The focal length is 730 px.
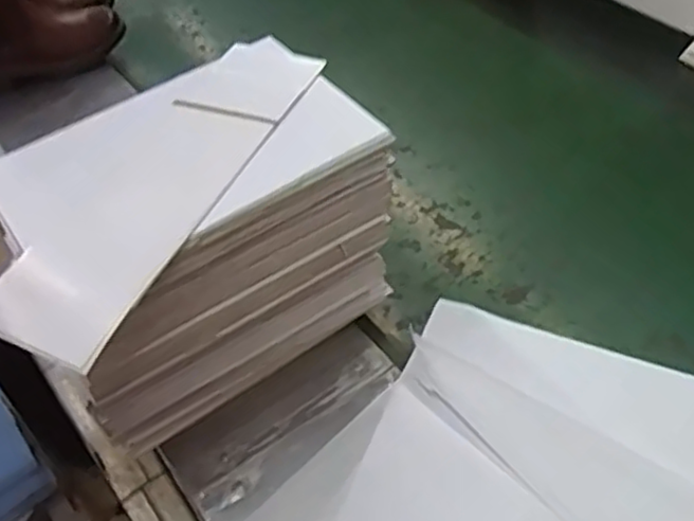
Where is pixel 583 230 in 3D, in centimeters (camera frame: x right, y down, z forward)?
(31.7, -4.0, 98.3)

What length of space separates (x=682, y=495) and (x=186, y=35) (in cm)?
103.3

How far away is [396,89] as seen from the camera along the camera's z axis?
1274mm

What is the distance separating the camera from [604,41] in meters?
1.175

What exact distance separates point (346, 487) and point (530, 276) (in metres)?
0.340

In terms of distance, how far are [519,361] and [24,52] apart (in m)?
0.862

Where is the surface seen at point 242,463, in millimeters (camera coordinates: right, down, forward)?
(-96, 186, 665)

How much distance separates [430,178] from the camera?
958mm

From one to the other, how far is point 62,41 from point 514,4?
0.758 m

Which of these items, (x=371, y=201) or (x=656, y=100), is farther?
(x=656, y=100)

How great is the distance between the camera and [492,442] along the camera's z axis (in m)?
0.667

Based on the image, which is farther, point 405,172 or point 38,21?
point 38,21

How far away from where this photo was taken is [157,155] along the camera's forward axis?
642 mm

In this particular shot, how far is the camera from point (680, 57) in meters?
1.118

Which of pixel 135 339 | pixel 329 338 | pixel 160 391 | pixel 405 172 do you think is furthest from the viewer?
pixel 405 172

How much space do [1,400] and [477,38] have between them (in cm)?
94.6

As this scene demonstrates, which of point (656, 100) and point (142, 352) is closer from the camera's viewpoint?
point (142, 352)

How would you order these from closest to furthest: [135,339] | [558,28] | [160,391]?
1. [135,339]
2. [160,391]
3. [558,28]

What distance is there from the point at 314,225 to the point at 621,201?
56.8 cm

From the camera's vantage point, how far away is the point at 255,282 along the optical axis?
0.614 meters

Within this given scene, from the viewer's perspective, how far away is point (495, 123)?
1126 millimetres

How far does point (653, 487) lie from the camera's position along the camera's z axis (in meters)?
0.638

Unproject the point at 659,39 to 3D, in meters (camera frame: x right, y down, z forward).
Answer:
(0.490, -0.346, 1.149)
